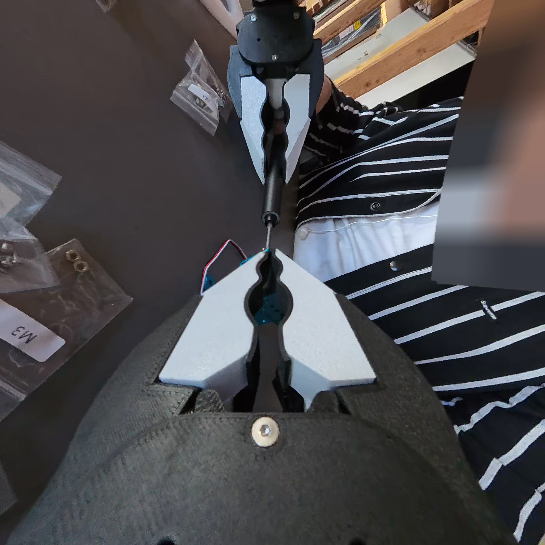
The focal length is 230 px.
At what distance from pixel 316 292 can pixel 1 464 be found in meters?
0.12

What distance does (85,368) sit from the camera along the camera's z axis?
0.333ft

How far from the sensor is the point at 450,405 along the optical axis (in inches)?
10.56

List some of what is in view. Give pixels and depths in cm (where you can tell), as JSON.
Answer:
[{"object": "dark table", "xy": [132, 147], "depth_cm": 14.6}, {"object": "blue metal bracket", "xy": [266, 309]}, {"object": "screwdriver", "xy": [272, 194], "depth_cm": 20.0}, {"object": "striped shirt", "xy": [413, 324], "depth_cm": 26.4}]

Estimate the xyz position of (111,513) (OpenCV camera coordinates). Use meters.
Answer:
(-0.028, 0.042, 0.040)

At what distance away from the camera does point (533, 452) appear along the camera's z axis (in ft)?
0.69

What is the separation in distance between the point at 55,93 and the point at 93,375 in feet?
0.46

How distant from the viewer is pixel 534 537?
18.1 cm

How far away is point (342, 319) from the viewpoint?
83 millimetres

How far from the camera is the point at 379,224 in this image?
12.51 inches

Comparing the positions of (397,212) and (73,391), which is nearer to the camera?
(73,391)

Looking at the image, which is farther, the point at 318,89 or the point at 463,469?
the point at 318,89

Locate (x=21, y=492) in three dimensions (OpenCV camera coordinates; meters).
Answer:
(-0.087, 0.076, 0.079)

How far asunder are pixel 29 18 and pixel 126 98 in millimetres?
45

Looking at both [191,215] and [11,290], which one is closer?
[11,290]

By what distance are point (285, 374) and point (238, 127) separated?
0.29m

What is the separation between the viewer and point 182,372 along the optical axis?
0.07 meters

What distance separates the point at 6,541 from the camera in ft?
0.24
